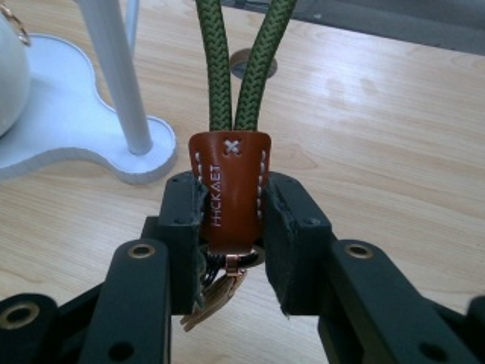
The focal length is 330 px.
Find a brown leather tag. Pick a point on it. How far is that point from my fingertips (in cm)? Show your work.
Where the fingertips would meet: pixel (230, 201), depth ≈ 11.2 cm
Brown leather tag: pixel (228, 153), depth ≈ 8.9 cm
Ahead = object depth − fingertip depth = 8.9 − 11.2 = -2.3 cm
Right of the fingertips ≈ -0.2 cm
Down from the fingertips ≈ -1.4 cm
Total distance = √(ahead² + right² + down²) = √((-2.3)² + (-0.2)² + (-1.4)²) = 2.7 cm
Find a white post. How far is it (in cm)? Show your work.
Position in the image: (111, 52)
Opposite edges: (104, 79), (134, 69)
Apparent span = √((134 − 104)² + (79 − 69)²) = 32 px
Actual span ≈ 1.9 cm
Depth = focal length × actual span / apparent span = 330 × 1.9 / 32 = 19.6 cm
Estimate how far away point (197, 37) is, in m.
0.356
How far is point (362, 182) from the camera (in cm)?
26.3
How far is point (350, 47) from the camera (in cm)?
34.3
